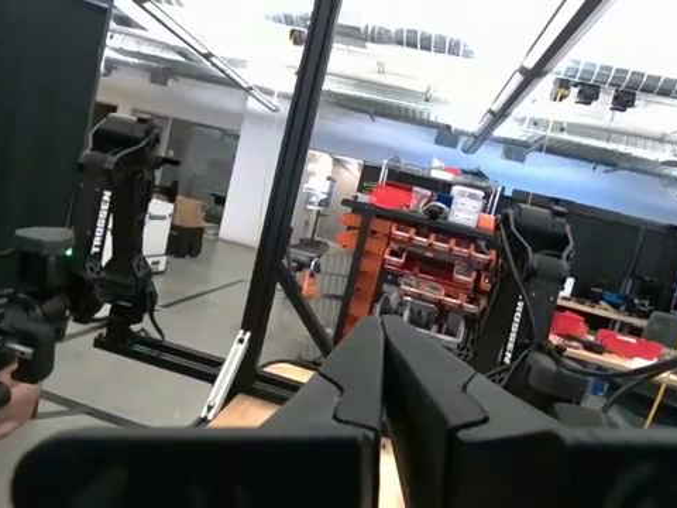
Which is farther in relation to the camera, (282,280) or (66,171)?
(66,171)

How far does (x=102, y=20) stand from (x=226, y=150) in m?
3.366

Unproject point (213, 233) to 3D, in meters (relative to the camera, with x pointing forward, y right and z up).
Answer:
(5.040, -1.379, 0.225)

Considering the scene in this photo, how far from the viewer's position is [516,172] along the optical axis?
469.9 cm

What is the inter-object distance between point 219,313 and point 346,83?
263.3 cm

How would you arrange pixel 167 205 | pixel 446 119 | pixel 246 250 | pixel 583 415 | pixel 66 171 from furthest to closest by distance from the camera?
pixel 246 250, pixel 446 119, pixel 167 205, pixel 66 171, pixel 583 415

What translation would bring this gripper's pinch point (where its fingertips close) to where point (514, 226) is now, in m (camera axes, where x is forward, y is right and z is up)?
(0.497, 0.222, 0.055)

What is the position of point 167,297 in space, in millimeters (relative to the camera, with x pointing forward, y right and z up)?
(3751, -1415, -356)

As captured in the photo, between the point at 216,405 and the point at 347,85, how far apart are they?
4449mm

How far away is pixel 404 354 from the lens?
0.267ft

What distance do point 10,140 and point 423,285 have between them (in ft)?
6.126

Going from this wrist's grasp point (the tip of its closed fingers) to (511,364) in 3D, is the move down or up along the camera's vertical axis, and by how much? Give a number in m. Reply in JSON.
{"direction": "down", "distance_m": 0.108}

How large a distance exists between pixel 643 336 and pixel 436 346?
3613 millimetres

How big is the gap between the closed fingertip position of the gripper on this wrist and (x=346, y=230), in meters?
2.573

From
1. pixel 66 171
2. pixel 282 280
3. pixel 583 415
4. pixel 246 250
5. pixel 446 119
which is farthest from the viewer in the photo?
pixel 246 250

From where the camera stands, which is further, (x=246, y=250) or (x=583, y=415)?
(x=246, y=250)

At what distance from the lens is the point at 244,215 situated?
5059mm

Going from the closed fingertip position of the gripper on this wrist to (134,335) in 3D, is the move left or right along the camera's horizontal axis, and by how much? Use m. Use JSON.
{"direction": "left", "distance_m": 0.369}

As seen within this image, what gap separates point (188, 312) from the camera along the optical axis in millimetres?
3524

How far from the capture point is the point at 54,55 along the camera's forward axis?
1.658 m

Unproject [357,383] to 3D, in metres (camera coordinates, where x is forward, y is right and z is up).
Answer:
(0.071, 0.003, -0.020)

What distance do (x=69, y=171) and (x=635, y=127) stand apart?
4.565m

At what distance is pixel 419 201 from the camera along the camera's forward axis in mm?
2425

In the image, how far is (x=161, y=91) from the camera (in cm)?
491.0

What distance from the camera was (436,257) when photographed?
2.300 meters

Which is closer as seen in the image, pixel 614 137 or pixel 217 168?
pixel 614 137

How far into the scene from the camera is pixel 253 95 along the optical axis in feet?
16.422
